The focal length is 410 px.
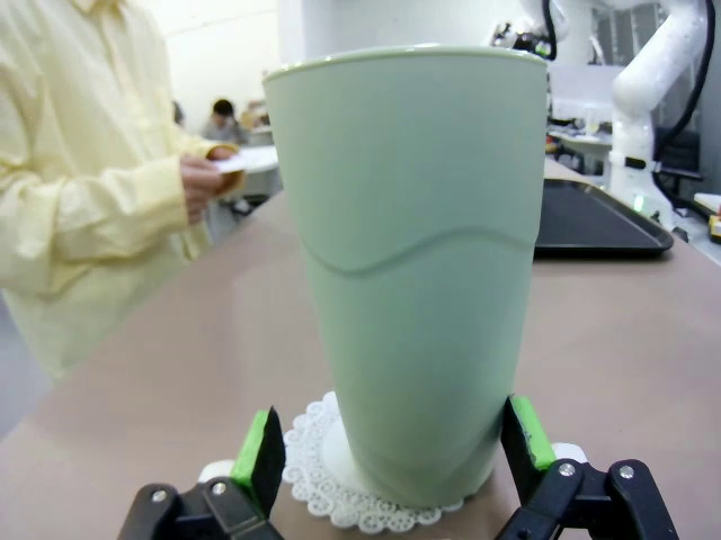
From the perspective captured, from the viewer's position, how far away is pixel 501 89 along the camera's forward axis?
7.6cm

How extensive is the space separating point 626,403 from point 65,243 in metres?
0.555

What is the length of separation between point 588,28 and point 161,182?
4903mm

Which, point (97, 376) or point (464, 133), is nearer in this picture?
point (464, 133)

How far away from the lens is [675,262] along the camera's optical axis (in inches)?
13.76

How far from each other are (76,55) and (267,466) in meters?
0.551

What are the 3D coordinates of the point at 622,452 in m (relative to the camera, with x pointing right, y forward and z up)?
(0.127, 0.159, -0.085)

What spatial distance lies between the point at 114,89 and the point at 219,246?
280 mm

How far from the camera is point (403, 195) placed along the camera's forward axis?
8.5 centimetres

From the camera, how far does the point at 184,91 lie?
13.197 feet

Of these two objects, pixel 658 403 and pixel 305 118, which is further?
pixel 658 403

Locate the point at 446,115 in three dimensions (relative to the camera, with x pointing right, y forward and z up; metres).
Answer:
(0.017, 0.076, 0.032)

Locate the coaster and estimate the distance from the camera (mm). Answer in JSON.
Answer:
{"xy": [328, 495], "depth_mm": 161}

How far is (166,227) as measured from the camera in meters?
0.474

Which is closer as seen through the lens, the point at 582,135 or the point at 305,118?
the point at 305,118

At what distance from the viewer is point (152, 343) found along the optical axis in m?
0.282

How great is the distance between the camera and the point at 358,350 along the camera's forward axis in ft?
0.371

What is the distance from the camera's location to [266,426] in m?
0.119
